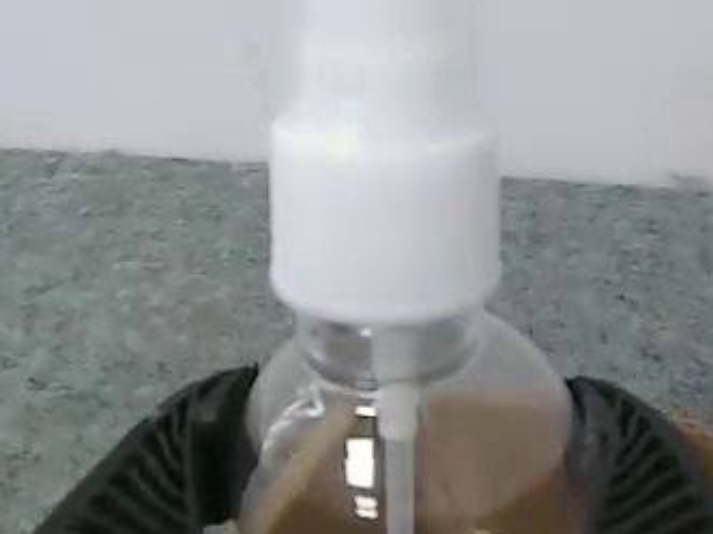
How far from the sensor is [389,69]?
10.9 centimetres

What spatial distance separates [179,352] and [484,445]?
319 mm

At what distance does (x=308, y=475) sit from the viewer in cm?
11.4

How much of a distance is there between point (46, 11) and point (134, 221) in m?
0.105

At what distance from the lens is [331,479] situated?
114 mm

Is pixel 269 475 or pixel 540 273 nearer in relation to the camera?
pixel 269 475

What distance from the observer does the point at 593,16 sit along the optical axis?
0.383 meters

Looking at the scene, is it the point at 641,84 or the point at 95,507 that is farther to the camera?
the point at 641,84

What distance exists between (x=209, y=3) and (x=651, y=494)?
14.48 inches

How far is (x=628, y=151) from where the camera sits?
43.0cm

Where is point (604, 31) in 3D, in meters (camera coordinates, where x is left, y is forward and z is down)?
(-0.102, 0.387, -0.097)

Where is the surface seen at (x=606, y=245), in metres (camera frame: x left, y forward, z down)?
(-0.113, 0.429, -0.009)

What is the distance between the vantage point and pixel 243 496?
117mm

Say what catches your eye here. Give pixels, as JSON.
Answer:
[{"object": "clear round plastic bottle", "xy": [389, 427]}]

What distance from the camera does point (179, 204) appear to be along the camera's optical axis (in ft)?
1.579

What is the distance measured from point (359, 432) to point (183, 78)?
14.49 inches

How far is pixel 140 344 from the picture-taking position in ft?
1.394
